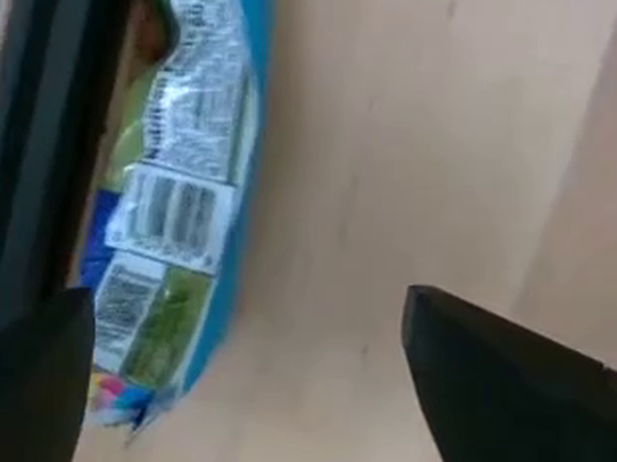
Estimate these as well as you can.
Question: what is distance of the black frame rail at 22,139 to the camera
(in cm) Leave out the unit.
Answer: 13.1

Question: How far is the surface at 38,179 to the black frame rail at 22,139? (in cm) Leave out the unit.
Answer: 0.9

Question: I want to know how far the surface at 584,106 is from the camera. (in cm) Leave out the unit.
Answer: 13.2

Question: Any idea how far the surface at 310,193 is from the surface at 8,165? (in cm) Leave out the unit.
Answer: 6.6

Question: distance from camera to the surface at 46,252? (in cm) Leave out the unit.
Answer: 13.7

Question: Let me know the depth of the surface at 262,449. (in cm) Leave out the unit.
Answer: 14.7

